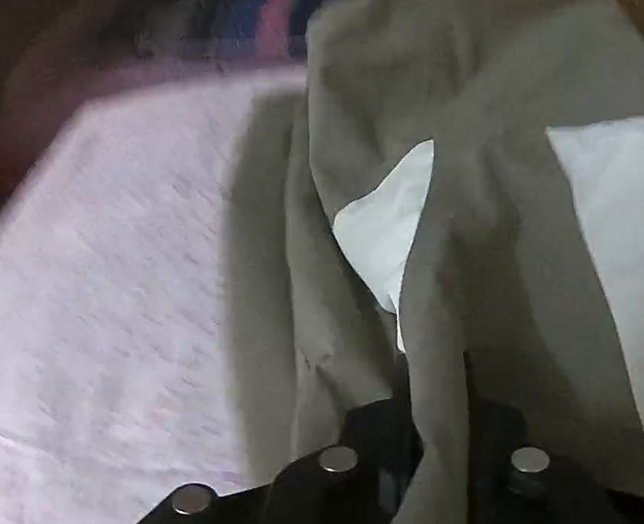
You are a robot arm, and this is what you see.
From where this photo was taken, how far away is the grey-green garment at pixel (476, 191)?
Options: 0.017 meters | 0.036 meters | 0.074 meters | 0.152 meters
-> 0.152 meters
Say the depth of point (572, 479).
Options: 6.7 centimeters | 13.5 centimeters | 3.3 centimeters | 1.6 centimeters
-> 6.7 centimeters
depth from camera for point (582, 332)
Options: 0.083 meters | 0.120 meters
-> 0.120 meters
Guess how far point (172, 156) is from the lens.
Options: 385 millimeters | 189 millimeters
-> 385 millimeters
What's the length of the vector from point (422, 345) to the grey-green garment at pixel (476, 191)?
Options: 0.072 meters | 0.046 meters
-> 0.072 meters
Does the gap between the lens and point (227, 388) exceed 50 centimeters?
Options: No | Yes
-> No
